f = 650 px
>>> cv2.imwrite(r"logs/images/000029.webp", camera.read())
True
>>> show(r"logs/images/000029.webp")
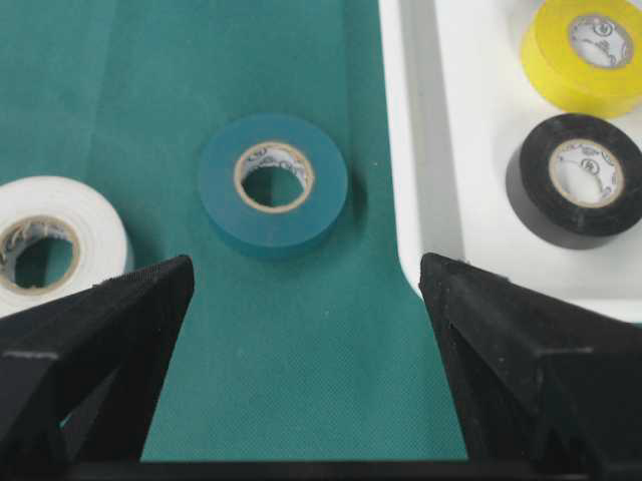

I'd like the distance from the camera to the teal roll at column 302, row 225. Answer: 29.7 centimetres.
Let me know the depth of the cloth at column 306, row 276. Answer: 30.5 centimetres.
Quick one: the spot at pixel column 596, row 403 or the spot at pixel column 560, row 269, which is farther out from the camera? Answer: The spot at pixel column 560, row 269.
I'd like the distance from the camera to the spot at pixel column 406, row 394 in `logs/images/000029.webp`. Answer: 28.9 centimetres.
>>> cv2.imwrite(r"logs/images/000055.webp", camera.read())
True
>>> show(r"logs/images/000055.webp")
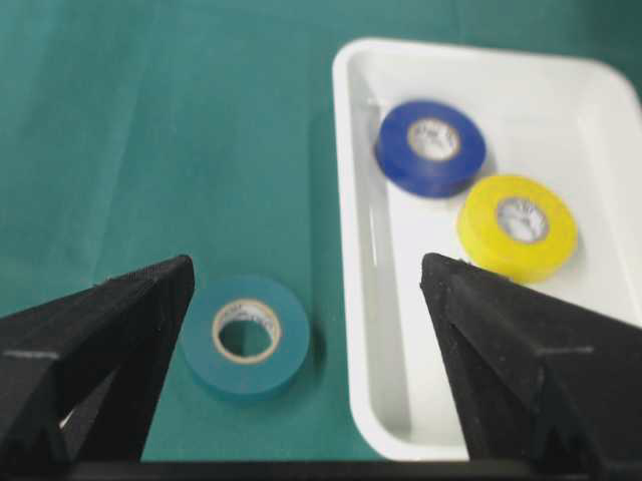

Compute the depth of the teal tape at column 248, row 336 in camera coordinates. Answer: 37.1 centimetres.
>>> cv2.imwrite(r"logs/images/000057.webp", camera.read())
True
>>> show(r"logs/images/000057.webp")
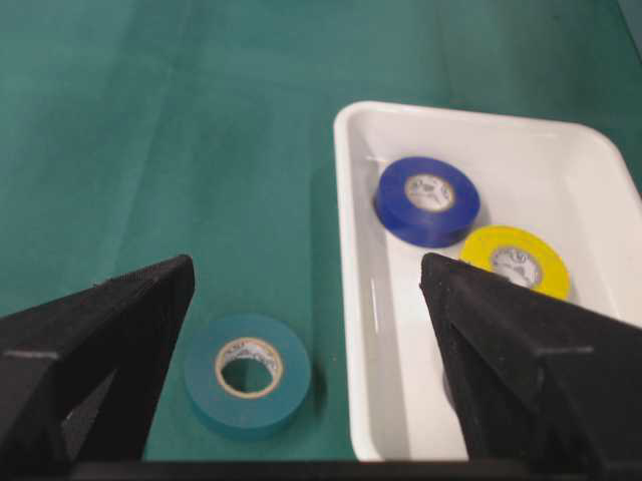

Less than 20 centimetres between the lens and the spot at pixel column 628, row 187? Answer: No.
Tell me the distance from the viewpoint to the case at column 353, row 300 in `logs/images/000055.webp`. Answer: 34.2 centimetres.
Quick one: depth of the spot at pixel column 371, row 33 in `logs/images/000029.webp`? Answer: 35.9 centimetres.
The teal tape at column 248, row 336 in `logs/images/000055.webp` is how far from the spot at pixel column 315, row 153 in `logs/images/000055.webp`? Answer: 14.3 centimetres.
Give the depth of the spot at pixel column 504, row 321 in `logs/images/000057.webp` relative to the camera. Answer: 10.2 centimetres.
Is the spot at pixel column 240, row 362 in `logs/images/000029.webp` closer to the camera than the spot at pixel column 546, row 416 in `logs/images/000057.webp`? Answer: No.
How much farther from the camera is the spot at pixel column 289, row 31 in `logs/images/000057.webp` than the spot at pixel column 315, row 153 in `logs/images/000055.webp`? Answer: 14.6 centimetres.
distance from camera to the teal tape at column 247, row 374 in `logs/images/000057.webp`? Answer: 37.6 centimetres.
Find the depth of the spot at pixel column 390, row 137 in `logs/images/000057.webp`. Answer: 48.8 centimetres.
